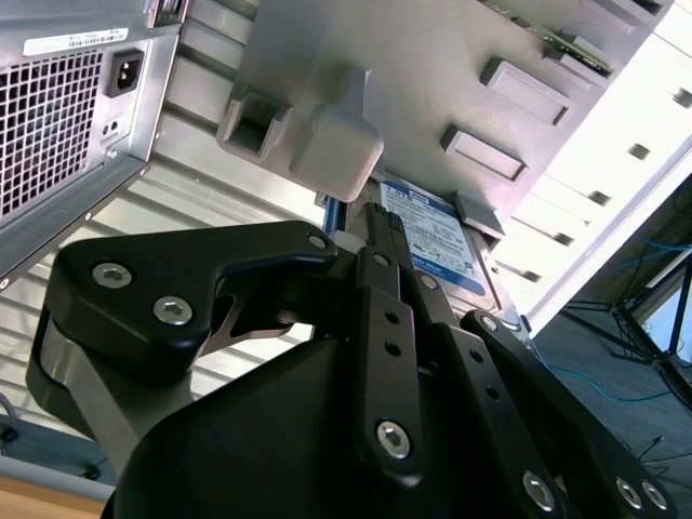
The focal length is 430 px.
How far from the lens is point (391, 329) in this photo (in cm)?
9.0

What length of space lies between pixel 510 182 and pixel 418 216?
0.276 feet

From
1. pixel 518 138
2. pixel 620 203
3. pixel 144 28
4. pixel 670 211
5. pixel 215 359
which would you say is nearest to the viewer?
pixel 144 28

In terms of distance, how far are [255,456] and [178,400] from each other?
0.02 metres

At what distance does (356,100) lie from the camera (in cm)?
19.1

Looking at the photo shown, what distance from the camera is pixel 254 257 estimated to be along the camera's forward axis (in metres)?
0.10

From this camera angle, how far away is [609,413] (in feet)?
5.42

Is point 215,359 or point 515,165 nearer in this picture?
point 515,165

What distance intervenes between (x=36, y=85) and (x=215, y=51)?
0.408 ft

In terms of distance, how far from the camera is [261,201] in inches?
12.96

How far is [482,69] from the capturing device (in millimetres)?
267

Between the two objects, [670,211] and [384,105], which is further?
[670,211]

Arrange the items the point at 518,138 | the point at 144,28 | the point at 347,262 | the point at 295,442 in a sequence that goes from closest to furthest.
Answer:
the point at 295,442 < the point at 347,262 < the point at 144,28 < the point at 518,138

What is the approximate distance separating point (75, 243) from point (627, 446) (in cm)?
220.8

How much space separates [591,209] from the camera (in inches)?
12.74

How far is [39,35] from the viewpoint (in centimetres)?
14.3

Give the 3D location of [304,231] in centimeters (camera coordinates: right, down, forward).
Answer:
(-1.1, -0.7, 11.7)

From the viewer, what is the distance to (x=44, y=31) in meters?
0.14

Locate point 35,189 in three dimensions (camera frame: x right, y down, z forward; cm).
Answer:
(-15.3, -3.3, 20.9)

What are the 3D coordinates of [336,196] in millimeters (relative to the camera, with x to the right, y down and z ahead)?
(-3, -24, 168)

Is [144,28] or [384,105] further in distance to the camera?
[384,105]

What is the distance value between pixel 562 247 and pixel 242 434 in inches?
13.36

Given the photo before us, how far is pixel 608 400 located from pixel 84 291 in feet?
6.38
